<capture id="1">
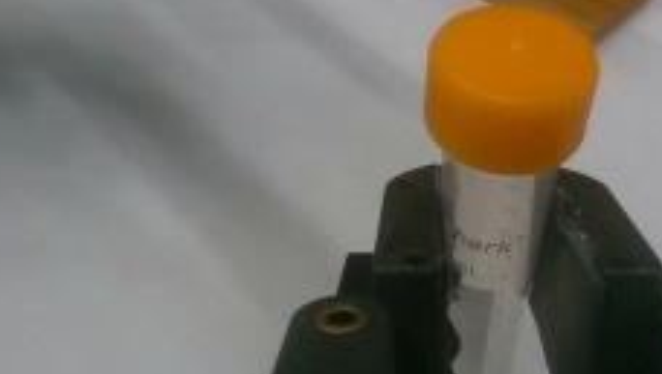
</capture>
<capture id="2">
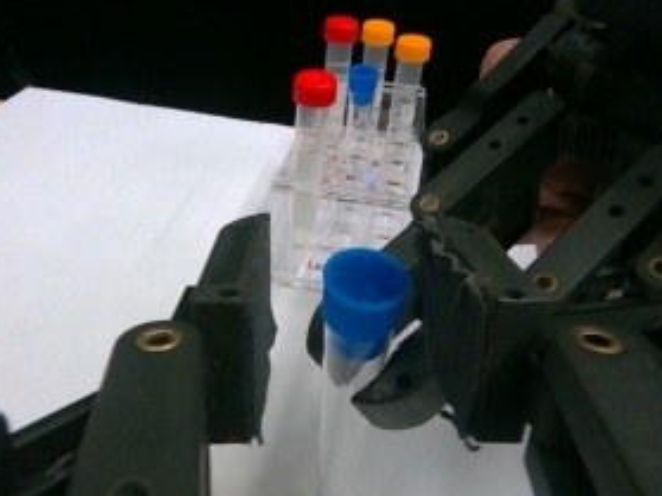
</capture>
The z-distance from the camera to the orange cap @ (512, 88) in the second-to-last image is 5.6 centimetres.
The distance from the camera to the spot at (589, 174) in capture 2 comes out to 16.2 centimetres.
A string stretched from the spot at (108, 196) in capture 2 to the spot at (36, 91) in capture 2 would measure 21.8 centimetres.
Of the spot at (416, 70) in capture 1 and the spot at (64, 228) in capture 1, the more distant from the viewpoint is the spot at (416, 70) in capture 1.
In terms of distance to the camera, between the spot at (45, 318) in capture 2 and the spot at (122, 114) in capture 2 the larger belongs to the spot at (122, 114) in capture 2.
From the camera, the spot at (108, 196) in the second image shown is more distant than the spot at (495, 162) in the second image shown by 23.5 centimetres.
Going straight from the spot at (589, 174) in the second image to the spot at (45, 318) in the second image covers 27.4 centimetres.
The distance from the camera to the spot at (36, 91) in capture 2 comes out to 50.0 centimetres.
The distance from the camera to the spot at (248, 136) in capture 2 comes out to 46.2 centimetres.
